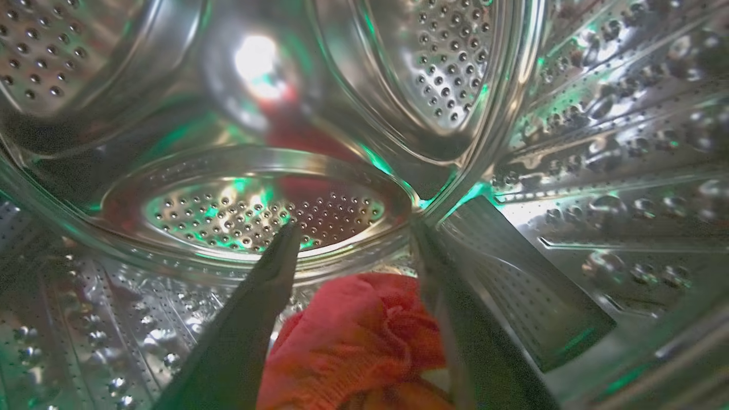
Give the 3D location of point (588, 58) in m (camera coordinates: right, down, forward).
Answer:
(0.173, -0.107, 0.207)

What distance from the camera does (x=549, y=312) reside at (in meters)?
0.187

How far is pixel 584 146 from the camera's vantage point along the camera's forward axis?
0.212 meters

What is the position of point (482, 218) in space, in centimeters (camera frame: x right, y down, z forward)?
(11.7, 2.1, 27.3)

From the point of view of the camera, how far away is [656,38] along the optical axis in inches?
6.40

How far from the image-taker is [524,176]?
262 millimetres

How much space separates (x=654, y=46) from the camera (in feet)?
0.539

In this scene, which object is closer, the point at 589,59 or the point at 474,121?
the point at 589,59

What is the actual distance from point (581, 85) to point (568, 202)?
0.093 meters

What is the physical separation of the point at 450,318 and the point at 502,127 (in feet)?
0.889

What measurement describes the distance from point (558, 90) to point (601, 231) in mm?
123

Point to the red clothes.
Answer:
[353,336]

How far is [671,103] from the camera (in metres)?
0.157

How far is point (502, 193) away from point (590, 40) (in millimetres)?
141

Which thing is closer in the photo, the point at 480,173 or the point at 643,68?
the point at 643,68

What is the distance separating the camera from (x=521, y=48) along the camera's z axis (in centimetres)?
25.2

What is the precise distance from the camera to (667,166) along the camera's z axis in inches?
6.25

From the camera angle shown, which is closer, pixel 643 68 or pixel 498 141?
pixel 643 68
